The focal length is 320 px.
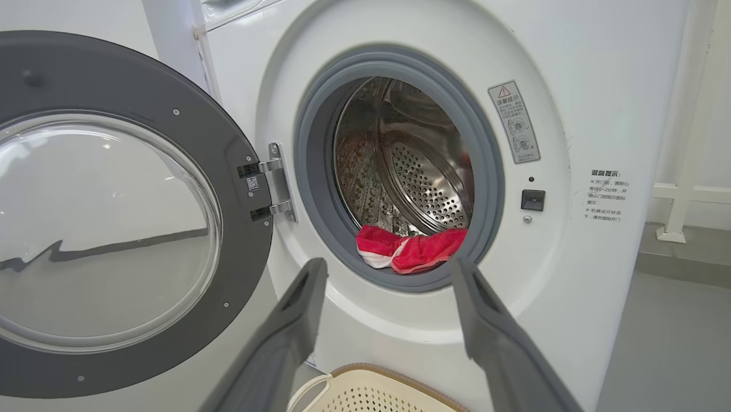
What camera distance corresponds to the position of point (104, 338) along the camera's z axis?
0.361 meters

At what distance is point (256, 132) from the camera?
523 millimetres

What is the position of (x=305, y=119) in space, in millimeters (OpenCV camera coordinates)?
(-88, -126, 470)

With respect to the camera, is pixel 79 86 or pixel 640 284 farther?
pixel 640 284

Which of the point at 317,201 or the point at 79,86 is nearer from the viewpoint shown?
the point at 79,86

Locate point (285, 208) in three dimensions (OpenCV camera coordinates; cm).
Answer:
(-13.8, 0.4, 55.6)

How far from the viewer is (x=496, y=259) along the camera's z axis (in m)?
0.371

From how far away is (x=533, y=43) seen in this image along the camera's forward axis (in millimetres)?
263

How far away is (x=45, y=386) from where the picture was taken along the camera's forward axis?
0.351m

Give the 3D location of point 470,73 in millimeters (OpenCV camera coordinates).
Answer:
(106, -134, 318)

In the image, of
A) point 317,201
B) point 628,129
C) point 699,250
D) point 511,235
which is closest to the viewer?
point 628,129

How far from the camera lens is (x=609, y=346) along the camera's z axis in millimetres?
305

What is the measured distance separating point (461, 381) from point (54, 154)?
1.908ft

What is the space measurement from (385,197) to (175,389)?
66.1 centimetres

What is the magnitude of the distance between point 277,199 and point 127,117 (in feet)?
0.757

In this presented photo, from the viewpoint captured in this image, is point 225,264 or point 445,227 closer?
point 225,264

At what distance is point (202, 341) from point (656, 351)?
0.890m

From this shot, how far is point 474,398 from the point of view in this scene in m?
0.440

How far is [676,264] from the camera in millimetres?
817

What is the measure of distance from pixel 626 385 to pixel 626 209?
540 mm

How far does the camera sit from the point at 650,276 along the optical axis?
2.794 feet

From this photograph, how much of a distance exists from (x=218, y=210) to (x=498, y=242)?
0.380 m

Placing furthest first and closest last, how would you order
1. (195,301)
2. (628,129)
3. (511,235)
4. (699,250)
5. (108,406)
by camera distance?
(699,250) > (108,406) > (195,301) > (511,235) > (628,129)
